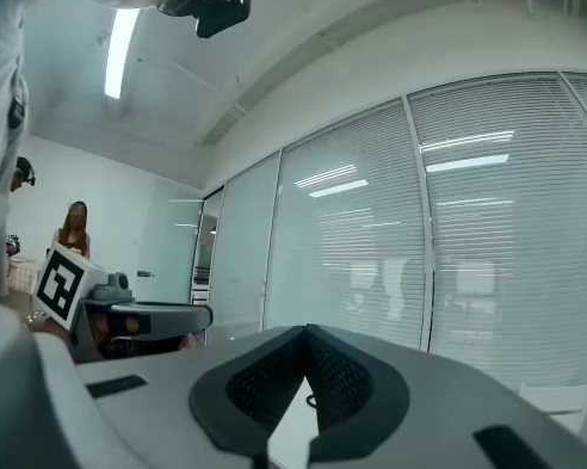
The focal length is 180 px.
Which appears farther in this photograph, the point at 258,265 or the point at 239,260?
the point at 239,260

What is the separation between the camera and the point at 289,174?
4.854ft

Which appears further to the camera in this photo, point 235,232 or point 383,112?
point 235,232

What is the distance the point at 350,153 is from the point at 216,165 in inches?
97.16

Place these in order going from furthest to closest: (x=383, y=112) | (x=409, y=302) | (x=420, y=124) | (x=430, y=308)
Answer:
(x=383, y=112) → (x=420, y=124) → (x=409, y=302) → (x=430, y=308)

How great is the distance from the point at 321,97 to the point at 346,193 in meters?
1.073

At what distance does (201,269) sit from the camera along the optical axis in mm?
2824

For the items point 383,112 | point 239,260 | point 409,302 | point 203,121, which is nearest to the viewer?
point 409,302

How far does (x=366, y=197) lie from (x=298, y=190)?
556mm

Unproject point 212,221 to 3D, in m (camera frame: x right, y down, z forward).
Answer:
(-1.245, -0.206, 2.699)

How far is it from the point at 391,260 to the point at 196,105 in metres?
3.190

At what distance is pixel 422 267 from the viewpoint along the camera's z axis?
2.294 feet

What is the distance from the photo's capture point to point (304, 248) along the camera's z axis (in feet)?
3.944

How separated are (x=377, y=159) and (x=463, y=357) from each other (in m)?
1.114

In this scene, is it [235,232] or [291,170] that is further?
[235,232]

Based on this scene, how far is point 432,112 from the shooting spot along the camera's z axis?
756mm

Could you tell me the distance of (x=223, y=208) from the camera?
2.260 metres

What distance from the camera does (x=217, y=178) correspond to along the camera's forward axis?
263.3 centimetres

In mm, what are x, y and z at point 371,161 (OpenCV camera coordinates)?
(462, -444, 983)

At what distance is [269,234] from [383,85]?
4.801ft

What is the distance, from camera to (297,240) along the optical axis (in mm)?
1264

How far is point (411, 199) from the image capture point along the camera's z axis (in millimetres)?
792

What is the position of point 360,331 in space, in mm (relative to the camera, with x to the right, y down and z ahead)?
(348, 510, 833)
